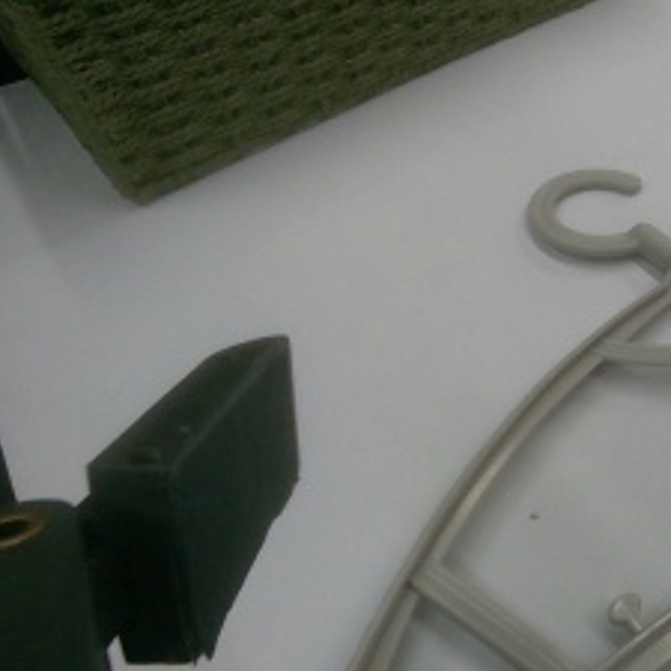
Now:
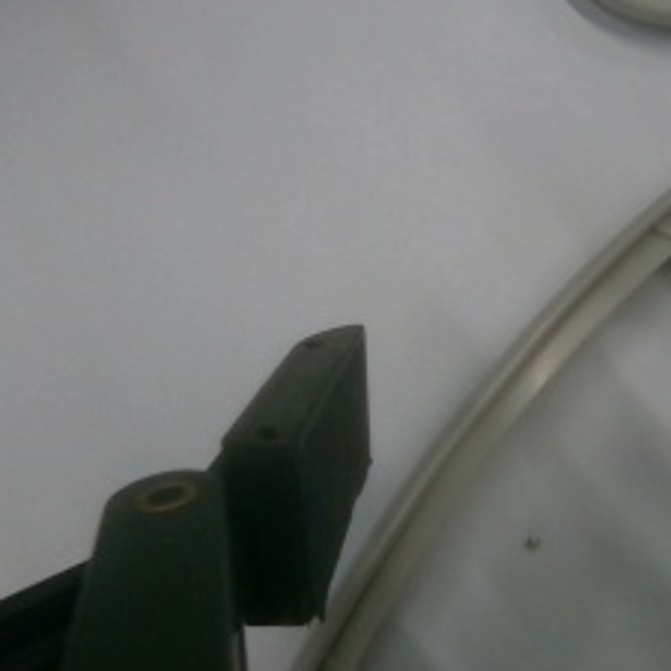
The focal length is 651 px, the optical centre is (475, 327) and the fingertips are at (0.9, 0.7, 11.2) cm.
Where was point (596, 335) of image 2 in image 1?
[559, 408]
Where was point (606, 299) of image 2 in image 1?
[565, 387]
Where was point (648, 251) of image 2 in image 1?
[586, 362]
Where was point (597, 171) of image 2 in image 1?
[558, 328]
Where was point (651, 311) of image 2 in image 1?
[593, 398]
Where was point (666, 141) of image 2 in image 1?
[596, 312]
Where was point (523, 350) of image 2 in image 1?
[515, 416]
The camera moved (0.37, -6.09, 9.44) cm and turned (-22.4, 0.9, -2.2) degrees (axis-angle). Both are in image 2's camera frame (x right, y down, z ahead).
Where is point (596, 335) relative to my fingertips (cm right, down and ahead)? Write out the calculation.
Match in image 1: (559, 408)
Lens distortion: small
With the camera's turn undone = (559, 408) rotated by (22.4, -0.9, 2.2) degrees = (552, 152)
Disparity in y = 152 − 335 = -183 px
Pixels from centre = 152 − 327 = -175 px
Depth = (focal length × move down − pixels from centre × move ahead) ÷ disparity = (651 × (-6.09) − (-175) × 9.44) ÷ (-183) = (-3964.59 − (-1652)) ÷ (-183) = -2312.59 ÷ (-183) = 12.6 cm
Right of the camera = (x − centre x) × depth ÷ focal length = (596 − 475) × 12.6 ÷ 651 = 2.3 cm
Down from the camera = (y − centre y) × depth ÷ focal length = (335 − 327) × 12.6 ÷ 651 = 0.2 cm
Offset = (right, down, depth) − fingertips = (2.3, 0.2, 12.6) − (0.9, 0.7, 11.2) = (1.4, -0.5, 1.4) cm
Would the fingertips close on that exact spot? maybe
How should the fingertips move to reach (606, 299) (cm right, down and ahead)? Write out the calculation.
Match in image 1: (565, 387)
Lens distortion: small
With the camera's turn undone = (565, 387) rotated by (22.4, -0.9, 2.2) degrees = (561, 130)
Disparity in y = 130 − 299 = -169 px
Pixels from centre = 130 − 327 = -197 px
Depth = (focal length × move down − pixels from centre × move ahead) ÷ disparity = (651 × (-6.09) − (-197) × 9.44) ÷ (-169) = (-3964.59 − (-1859.68)) ÷ (-169) = -2104.91 ÷ (-169) = 12.5 cm
Right of the camera = (x − centre x) × depth ÷ focal length = (606 − 475) × 12.5 ÷ 651 = 2.5 cm
Down from the camera = (y − centre y) × depth ÷ focal length = (299 − 327) × 12.5 ÷ 651 = -0.5 cm
Offset = (right, down, depth) − fingertips = (2.5, -0.5, 12.5) − (0.9, 0.7, 11.2) = (1.6, -1.2, 1.3) cm
Would the fingertips close on that exact spot? maybe
